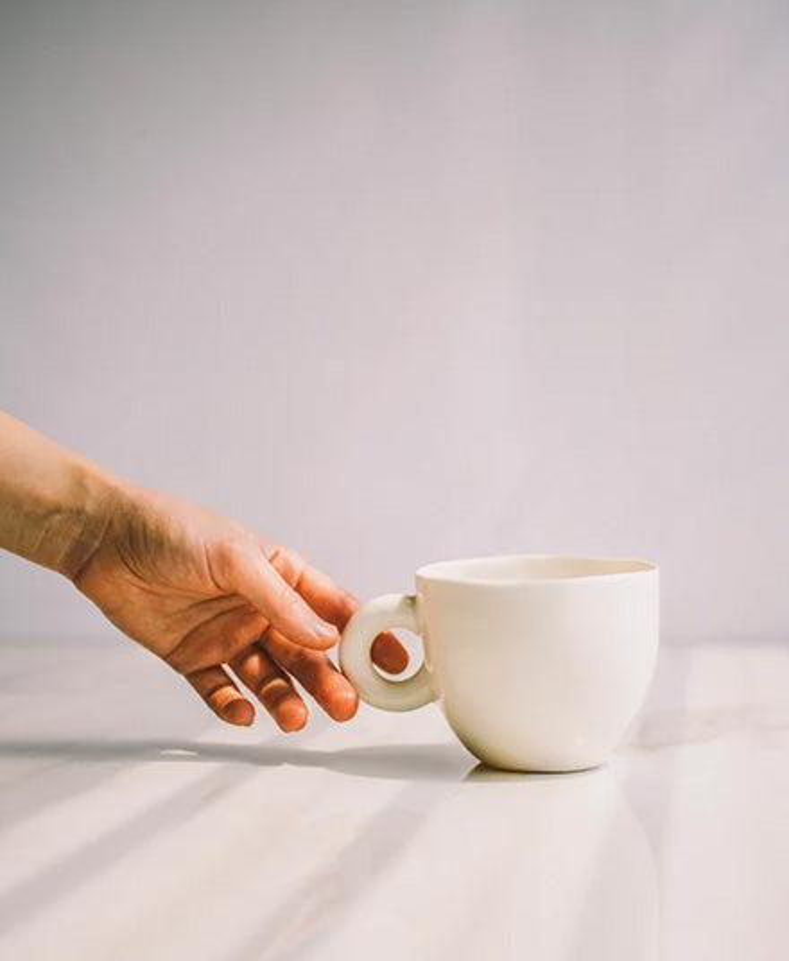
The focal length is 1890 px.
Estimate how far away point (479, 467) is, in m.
1.155
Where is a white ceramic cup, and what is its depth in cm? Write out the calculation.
Pixel: (522, 653)
Edges: (339, 649), (655, 657)
Size in pixels = √((655 - 339)² + (657 - 649)²) = 316 px
Physical size ≈ 12.5 cm
Depth = focal length × physical size / size in pixels = 1890 × 12.5 / 316 = 74.8 cm
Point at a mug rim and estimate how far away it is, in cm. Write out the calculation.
Pixel: (590, 576)
Edges: (416, 572), (657, 567)
Size in pixels = √((657 - 416)² + (572 - 567)²) = 241 px
Physical size ≈ 10.1 cm
Depth = focal length × physical size / size in pixels = 1890 × 10.1 / 241 = 79.2 cm
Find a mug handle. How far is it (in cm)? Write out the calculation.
Pixel: (363, 657)
Edges: (372, 601), (393, 709)
Size in pixels = √((393 - 372)² + (709 - 601)²) = 110 px
Physical size ≈ 4.6 cm
Depth = focal length × physical size / size in pixels = 1890 × 4.6 / 110 = 79.0 cm
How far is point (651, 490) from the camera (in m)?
1.129
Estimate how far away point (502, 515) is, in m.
1.152
